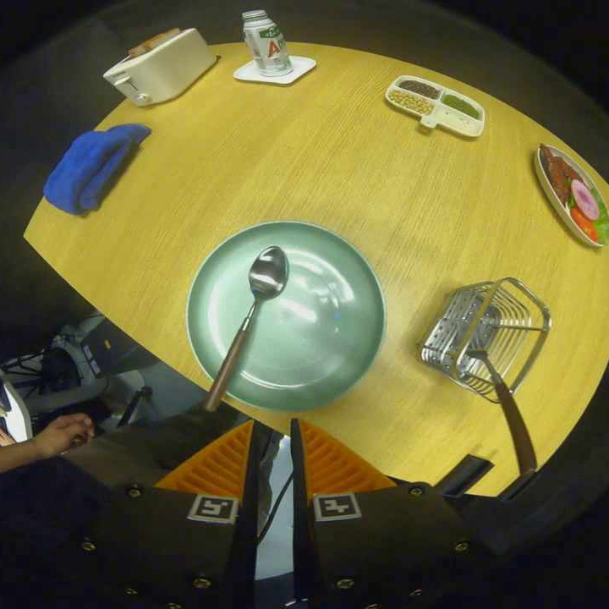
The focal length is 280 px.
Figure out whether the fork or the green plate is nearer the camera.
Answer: The fork.
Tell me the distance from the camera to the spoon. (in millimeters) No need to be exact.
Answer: About 294 mm.
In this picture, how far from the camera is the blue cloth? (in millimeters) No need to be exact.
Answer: About 284 mm.
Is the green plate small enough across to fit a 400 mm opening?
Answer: Yes.
